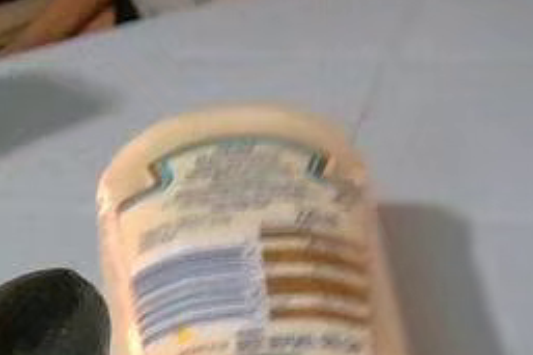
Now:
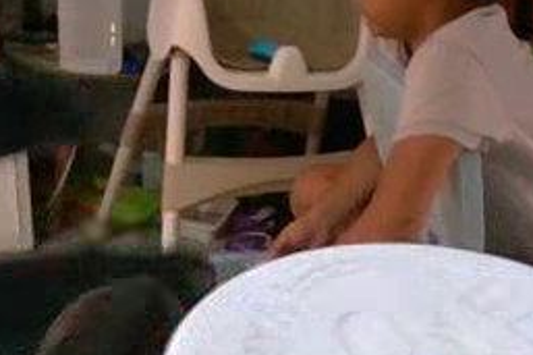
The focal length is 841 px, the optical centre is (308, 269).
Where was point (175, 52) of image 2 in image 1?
out of view
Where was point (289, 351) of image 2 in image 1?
moved
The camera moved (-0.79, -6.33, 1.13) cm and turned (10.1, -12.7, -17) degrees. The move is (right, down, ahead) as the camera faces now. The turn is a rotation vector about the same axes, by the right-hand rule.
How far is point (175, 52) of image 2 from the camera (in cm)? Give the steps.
In image 1: out of view, so can't triangulate
Depth ≈ 134.0 cm
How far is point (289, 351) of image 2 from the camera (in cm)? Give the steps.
In image 1: it moved, so can't triangulate
Depth ≈ 6.3 cm
